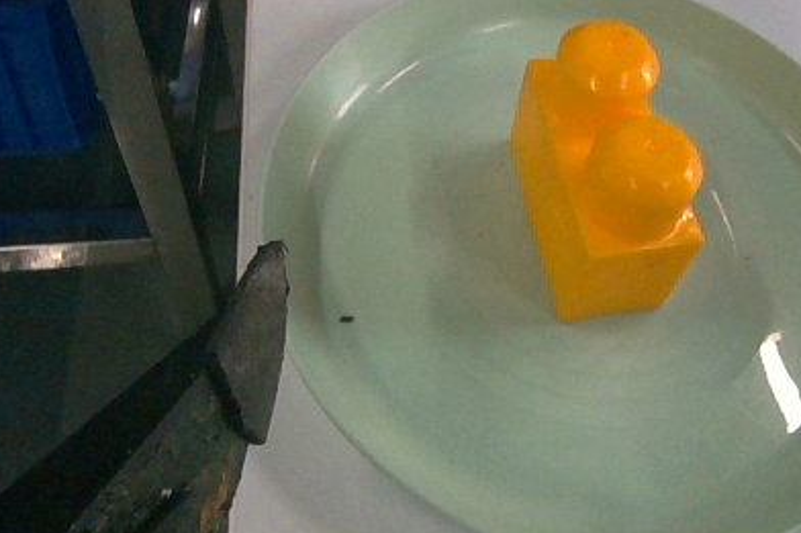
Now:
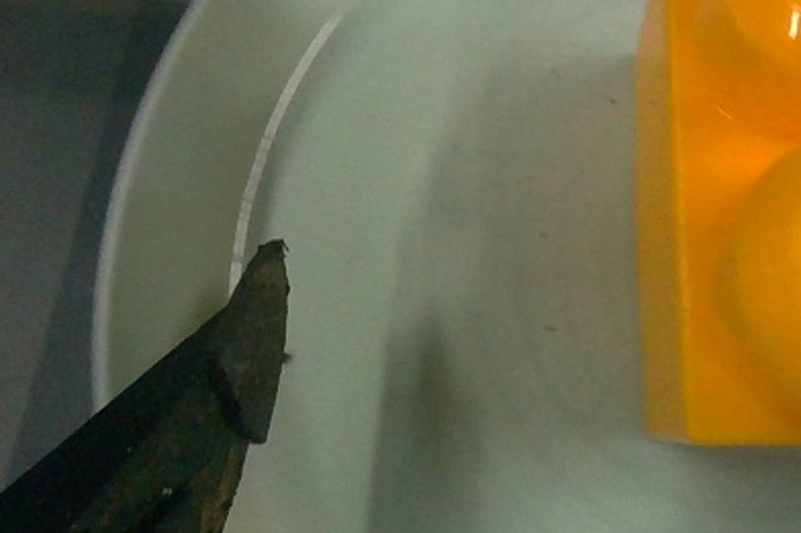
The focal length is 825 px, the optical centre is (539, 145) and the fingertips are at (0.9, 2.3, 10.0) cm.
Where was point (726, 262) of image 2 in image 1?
[594, 171]
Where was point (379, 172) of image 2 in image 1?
[381, 216]
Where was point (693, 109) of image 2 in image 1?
[560, 129]
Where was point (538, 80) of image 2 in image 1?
[459, 158]
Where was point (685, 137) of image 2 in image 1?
[559, 141]
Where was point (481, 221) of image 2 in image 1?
[445, 232]
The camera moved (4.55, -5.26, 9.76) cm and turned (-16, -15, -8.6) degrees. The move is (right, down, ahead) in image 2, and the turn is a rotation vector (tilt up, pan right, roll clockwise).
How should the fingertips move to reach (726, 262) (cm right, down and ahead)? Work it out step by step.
In image 1: (594, 171)
Lens distortion: small
With the camera's turn undone = (594, 171) rotated by (16, 15, 8.6) degrees = (839, -43)
Shift in y = -43 - 262 = -305 px
Pixels from centre = -43 - 145 = -188 px
Depth = (focal length × move down - pixels from centre × move ahead) / shift = (825 × (-5.26) - (-188) × 9.76) / (-305) = (-4339.5 - (-1834.88)) / (-305) = -2504.62 / (-305) = 8.2 cm
Right of the camera = (x - centre x) × depth / focal length = (726 - 539) × 8.2 / 825 = 1.9 cm
Down from the camera = (y - centre y) × depth / focal length = (262 - 145) × 8.2 / 825 = 1.2 cm
From the fingertips = (right, down, depth) - fingertips = (1.9, 1.2, 8.2) - (0.9, 2.3, 10.0) = (1.0, -1.1, -1.8) cm
Between the fingers? no
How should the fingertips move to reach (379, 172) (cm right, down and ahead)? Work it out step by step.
In image 1: (381, 216)
Lens distortion: small
With the camera's turn undone = (381, 216) rotated by (16, 15, 8.6) degrees = (607, -25)
Shift in x = 607 - 379 = 228 px
Pixels from centre = 607 - 539 = 68 px
Depth = (focal length × move right - pixels from centre × move ahead) / shift = (825 × 4.55 - 68 × 9.76) / 228 = (3753.75 - 663.68) / 228 = 3090.07 / 228 = 13.6 cm
Right of the camera = (x - centre x) × depth / focal length = (379 - 539) × 13.6 / 825 = -2.6 cm
Down from the camera = (y - centre y) × depth / focal length = (172 - 145) × 13.6 / 825 = 0.4 cm
From the fingertips = (right, down, depth) - fingertips = (-2.6, 0.4, 13.6) - (0.9, 2.3, 10.0) = (-3.5, -1.9, 3.6) cm
Between the fingers? no
